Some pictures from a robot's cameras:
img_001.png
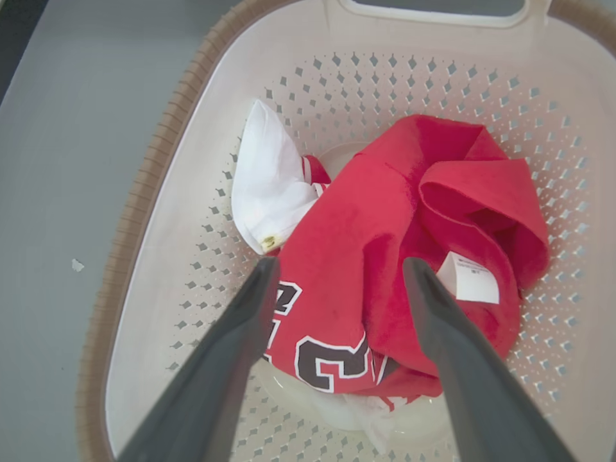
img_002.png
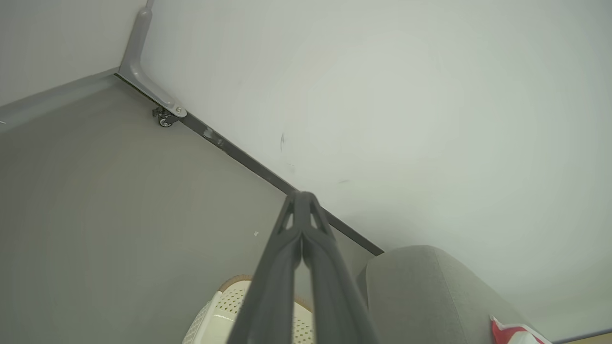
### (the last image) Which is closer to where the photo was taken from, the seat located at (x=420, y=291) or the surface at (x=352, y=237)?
the seat located at (x=420, y=291)

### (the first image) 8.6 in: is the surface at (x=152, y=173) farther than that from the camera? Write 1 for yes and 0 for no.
0

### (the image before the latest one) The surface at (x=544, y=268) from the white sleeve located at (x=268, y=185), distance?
6.8 in

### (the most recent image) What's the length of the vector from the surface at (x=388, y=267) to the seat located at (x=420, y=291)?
4.6 in

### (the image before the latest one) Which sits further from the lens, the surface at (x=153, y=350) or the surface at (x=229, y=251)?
the surface at (x=229, y=251)

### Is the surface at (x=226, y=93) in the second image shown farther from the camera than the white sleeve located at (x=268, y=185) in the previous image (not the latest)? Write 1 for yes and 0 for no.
1

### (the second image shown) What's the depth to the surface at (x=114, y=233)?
17.6 in

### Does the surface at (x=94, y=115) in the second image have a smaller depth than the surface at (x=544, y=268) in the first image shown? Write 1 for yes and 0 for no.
0

